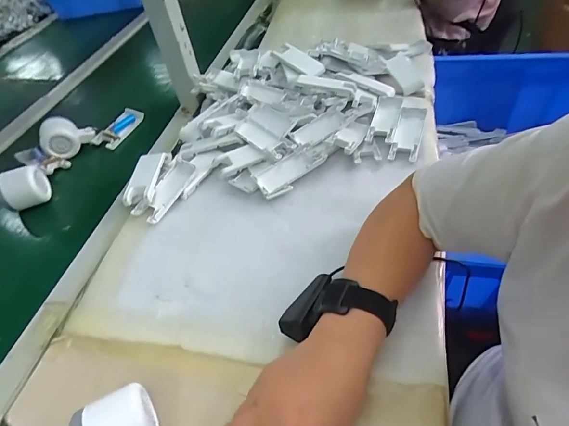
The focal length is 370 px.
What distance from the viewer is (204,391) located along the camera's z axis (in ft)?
1.142

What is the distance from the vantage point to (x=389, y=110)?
1.899 feet

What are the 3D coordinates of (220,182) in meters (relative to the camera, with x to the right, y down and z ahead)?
(-0.090, -0.043, 0.515)

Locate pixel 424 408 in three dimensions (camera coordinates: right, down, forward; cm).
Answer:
(12.4, 17.3, 32.3)

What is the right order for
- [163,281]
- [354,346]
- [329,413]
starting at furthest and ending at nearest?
[163,281] > [354,346] > [329,413]

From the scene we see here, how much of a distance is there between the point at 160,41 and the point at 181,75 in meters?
0.061

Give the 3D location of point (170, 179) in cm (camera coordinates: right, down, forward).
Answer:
(-16.2, -4.7, 51.9)

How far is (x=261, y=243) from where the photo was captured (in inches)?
18.02

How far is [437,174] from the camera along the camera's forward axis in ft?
1.128

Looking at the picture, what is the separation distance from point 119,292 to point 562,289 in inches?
16.41

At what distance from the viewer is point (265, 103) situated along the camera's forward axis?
0.586m

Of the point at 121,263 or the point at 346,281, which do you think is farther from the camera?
the point at 121,263

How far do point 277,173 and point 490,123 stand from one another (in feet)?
1.940

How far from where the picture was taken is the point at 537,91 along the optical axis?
0.740 m

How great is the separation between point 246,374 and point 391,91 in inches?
19.47

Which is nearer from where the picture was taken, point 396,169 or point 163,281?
point 163,281

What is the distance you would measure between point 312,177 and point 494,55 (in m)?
0.479

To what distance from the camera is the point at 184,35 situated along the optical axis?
58.2cm

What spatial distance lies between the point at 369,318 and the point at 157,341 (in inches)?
8.85

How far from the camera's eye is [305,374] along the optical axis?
10.94 inches

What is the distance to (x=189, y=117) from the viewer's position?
25.61 inches

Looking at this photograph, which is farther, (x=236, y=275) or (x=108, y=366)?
(x=236, y=275)

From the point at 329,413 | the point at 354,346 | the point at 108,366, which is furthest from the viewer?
the point at 108,366
